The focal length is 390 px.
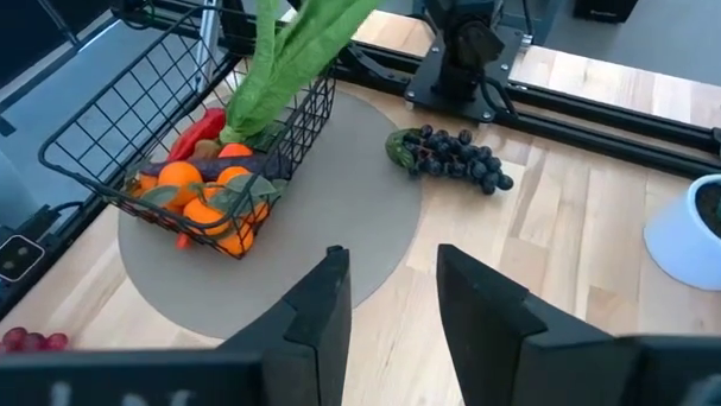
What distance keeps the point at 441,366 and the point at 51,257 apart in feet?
1.477

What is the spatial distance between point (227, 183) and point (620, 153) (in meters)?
0.478

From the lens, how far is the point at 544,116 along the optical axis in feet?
1.700

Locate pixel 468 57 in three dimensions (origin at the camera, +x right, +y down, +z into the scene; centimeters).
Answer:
(13.3, -18.0, 47.3)

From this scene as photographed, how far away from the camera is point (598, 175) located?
480 millimetres

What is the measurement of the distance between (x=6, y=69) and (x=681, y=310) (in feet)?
7.968

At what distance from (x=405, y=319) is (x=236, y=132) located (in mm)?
303

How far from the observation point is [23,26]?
1.714m

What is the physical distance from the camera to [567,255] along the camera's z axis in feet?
1.380

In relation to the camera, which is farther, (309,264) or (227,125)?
(227,125)

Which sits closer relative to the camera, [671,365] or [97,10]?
[671,365]

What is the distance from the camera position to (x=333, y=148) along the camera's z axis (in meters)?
0.516

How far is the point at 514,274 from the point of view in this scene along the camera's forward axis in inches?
16.14

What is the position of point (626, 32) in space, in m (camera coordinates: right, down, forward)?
(1.209, -0.774, 1.731)

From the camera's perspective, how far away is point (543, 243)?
1.408ft

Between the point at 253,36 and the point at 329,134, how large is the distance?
238 mm

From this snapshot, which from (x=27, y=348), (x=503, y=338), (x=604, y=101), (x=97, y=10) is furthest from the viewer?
(x=97, y=10)

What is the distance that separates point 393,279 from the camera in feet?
1.349

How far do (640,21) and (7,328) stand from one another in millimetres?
2374

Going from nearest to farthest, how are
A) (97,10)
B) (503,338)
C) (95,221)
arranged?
(503,338)
(95,221)
(97,10)

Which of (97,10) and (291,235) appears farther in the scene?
(97,10)

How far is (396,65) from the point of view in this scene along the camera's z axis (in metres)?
0.588

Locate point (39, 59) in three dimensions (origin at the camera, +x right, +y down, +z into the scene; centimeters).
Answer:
(-153.4, -68.4, 180.9)
